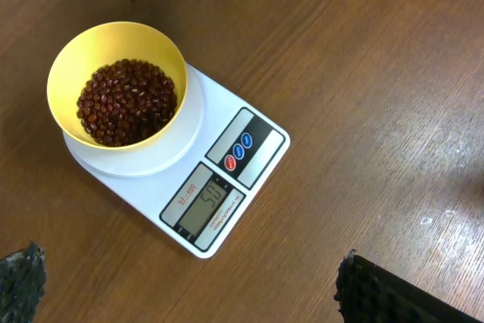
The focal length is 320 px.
* **the display seen at <211, 196> offset from fingertips along pointing direction:** 18.8 cm
* **the white scale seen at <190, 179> fingertip range:** 21.3 cm
* **sideways alignment to the yellow bowl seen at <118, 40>:** 7.3 cm to the left
* **end effector lateral offset to the display seen at <211, 196>:** 1.5 cm to the right
* **forward reach from fingertips to the yellow bowl:** 24.5 cm
